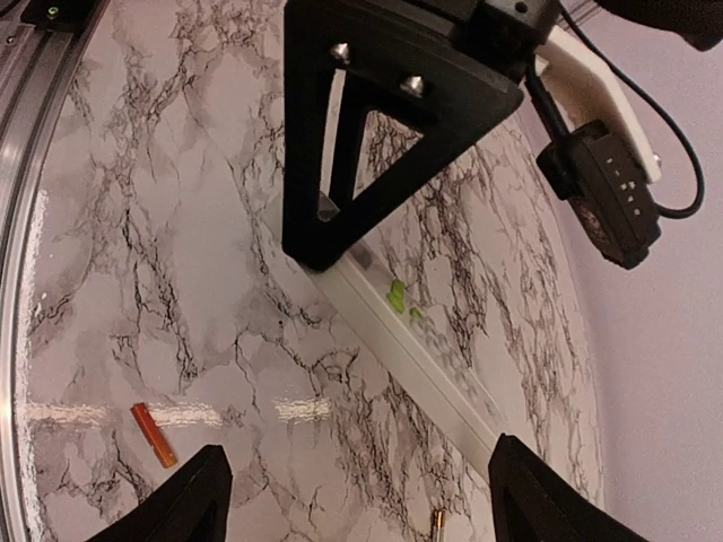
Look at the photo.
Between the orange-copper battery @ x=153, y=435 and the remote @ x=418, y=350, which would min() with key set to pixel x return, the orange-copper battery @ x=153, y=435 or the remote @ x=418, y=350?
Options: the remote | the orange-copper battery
the orange-copper battery

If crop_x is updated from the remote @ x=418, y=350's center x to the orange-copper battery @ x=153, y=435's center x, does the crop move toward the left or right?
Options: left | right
left

